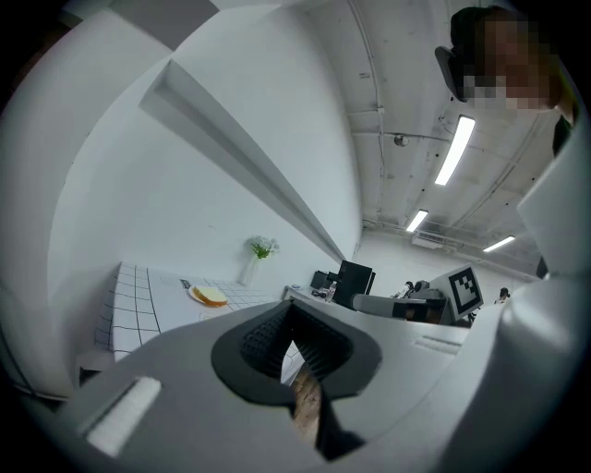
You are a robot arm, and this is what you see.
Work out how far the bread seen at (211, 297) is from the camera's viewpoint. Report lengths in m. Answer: About 0.484 m.
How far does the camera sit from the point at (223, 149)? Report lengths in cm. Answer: About 58.7 cm.
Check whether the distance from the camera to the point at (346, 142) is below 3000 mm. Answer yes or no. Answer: Yes.
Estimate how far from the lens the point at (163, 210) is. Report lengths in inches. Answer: About 17.7 in.
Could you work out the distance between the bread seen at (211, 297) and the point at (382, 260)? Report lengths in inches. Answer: About 194.1 in.
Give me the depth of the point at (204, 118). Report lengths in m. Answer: About 0.459 m.
